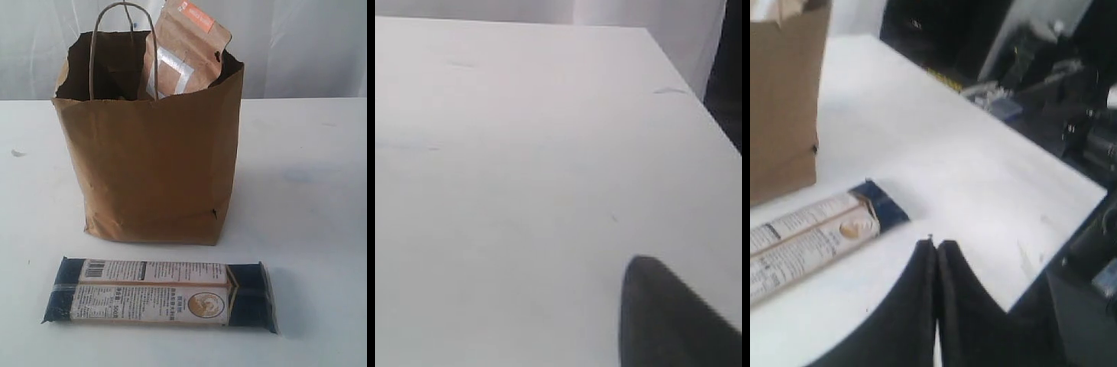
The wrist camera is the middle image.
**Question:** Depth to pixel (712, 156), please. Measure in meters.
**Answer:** Roughly 0.539 meters.

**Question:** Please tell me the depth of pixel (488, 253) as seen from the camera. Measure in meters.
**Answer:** I'd say 0.408 meters.

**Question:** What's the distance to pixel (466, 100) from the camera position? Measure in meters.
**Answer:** Approximately 0.569 meters.

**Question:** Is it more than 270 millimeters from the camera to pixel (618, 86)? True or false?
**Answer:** True

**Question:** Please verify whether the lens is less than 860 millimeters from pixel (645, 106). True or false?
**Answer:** True

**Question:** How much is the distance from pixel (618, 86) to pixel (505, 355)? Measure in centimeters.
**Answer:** Estimated: 34.3 centimeters.

